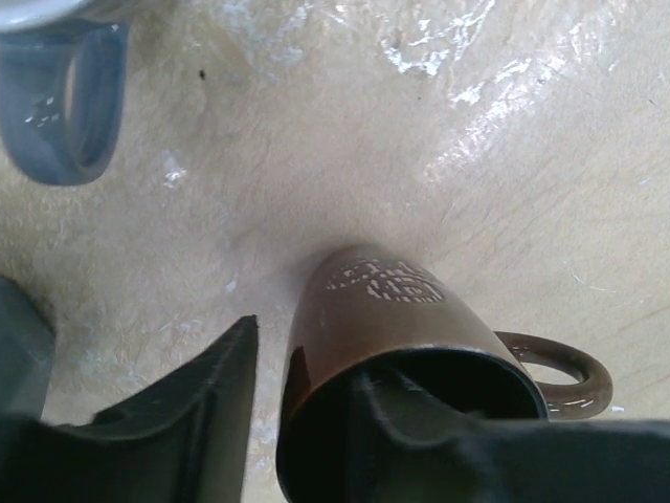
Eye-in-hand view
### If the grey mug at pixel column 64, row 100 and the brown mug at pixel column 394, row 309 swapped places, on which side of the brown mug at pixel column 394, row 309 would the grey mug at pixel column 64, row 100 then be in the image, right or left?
Right

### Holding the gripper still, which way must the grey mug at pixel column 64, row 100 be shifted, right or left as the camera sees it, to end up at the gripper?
Right

